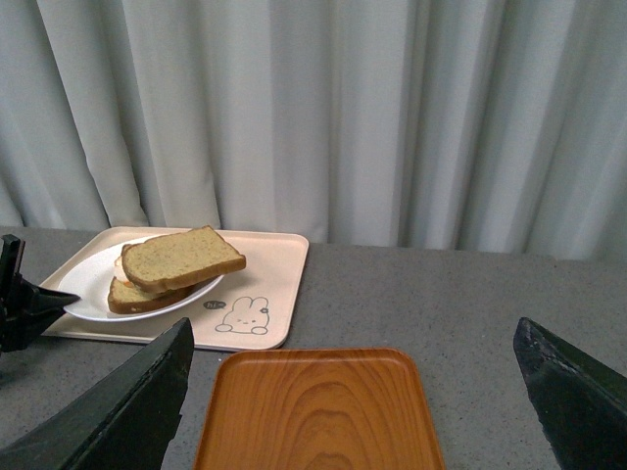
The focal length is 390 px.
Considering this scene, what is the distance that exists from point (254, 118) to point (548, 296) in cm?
50.7

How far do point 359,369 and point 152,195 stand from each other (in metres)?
0.479

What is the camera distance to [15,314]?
437 mm

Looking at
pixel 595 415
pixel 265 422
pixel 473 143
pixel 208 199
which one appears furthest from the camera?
pixel 208 199

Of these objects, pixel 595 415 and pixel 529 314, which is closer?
pixel 595 415

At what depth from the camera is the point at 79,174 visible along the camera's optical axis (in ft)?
2.202

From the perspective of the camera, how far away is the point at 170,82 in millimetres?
557

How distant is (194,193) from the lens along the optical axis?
0.668 m

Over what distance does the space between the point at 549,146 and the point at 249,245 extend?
507 mm

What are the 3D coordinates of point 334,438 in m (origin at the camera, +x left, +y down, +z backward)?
(-0.020, 0.193, -0.377)

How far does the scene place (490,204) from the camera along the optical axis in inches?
25.74

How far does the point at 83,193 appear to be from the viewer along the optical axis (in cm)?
69.1

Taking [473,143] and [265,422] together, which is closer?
[265,422]

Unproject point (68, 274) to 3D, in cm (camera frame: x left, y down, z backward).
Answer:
(37.1, 5.3, -58.4)

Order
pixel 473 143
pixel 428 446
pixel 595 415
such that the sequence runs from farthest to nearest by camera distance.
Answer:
pixel 473 143
pixel 428 446
pixel 595 415

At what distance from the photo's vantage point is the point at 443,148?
610mm

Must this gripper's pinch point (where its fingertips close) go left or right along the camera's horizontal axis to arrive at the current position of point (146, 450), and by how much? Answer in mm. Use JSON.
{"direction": "left", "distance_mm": 42}

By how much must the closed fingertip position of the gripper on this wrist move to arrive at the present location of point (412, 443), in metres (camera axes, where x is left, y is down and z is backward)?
(-0.087, 0.172, -0.270)

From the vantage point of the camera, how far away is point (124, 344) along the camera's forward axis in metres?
0.489

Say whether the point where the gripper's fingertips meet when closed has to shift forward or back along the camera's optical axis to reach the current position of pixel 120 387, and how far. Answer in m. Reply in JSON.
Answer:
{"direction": "back", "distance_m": 0.027}

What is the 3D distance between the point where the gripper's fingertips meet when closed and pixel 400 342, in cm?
41.5

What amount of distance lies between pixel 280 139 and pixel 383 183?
17.9cm

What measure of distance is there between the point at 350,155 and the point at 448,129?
0.154m

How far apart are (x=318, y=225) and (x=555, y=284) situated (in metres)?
0.386

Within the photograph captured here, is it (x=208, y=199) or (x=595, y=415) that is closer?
(x=595, y=415)

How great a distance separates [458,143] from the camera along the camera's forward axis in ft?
1.955

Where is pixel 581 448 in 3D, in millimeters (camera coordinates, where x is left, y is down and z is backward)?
(-54, 43, -79)
